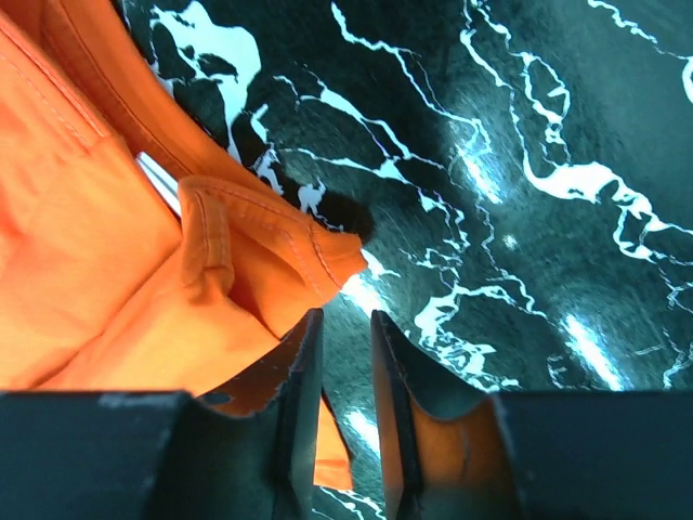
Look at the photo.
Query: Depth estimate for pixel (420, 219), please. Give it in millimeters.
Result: Its depth is about 174 mm.
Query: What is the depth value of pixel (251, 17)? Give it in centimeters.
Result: Somewhere near 14.4 cm.
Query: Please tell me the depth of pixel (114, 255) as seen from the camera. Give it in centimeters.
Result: It's about 18.2 cm away.
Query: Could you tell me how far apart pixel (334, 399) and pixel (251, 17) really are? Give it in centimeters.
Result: Roughly 18.3 cm.
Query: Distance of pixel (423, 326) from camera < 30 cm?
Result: Yes.
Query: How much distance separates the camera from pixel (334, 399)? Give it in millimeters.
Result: Roughly 233 mm.
